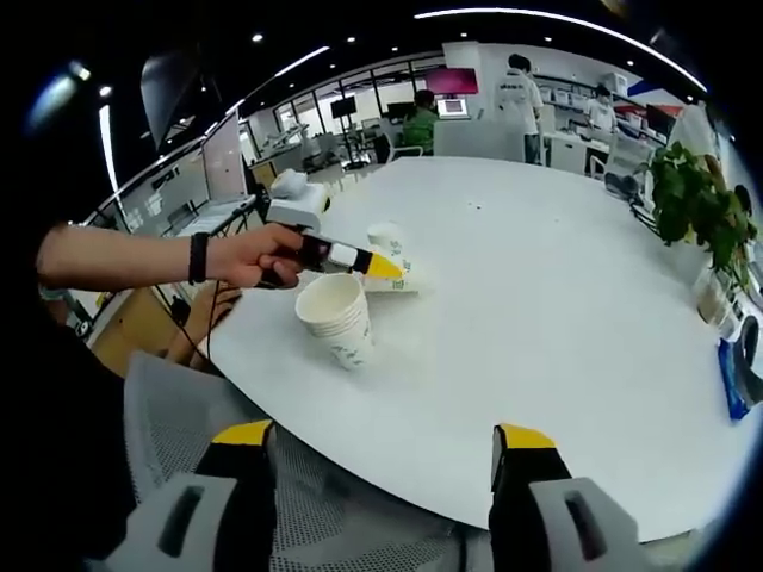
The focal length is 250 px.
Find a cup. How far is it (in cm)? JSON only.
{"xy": [332, 306], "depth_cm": 28.7}
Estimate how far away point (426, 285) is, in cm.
39.1
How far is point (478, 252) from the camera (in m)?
0.431
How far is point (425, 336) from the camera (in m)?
0.322
